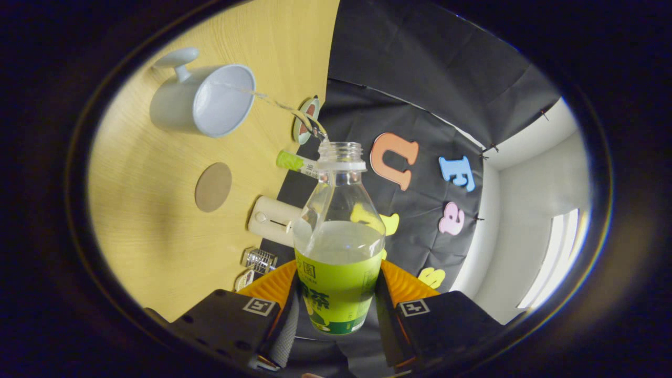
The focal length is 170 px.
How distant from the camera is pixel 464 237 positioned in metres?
0.966

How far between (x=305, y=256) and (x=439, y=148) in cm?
116.1

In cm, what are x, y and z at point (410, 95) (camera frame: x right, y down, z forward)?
(44.8, -71.0, 84.0)

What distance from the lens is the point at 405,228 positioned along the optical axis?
87.6 centimetres

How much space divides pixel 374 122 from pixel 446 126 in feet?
1.996

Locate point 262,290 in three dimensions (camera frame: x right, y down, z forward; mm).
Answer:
(-53, 76, 86)

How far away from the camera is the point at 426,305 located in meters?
0.063

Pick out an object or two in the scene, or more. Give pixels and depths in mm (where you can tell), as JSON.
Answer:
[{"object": "wooden tabletop", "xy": [147, 210]}, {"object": "thin stream", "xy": [278, 104]}, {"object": "round coaster", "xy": [213, 187], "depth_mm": 297}, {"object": "bottle", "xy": [338, 247], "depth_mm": 94}, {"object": "cup", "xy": [202, 100]}, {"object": "cream box", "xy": [273, 219], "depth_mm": 489}]

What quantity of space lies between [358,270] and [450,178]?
1144 millimetres

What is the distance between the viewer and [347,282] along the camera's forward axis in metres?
0.095

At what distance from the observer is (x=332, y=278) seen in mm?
94

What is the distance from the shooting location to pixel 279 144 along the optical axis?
0.603 meters

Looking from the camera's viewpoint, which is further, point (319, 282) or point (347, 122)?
point (347, 122)

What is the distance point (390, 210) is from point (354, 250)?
82.4 centimetres

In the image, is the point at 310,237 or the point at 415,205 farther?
the point at 415,205

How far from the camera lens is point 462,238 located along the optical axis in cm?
95.9

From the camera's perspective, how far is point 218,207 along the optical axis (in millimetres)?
343

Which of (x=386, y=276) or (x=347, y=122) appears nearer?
(x=386, y=276)
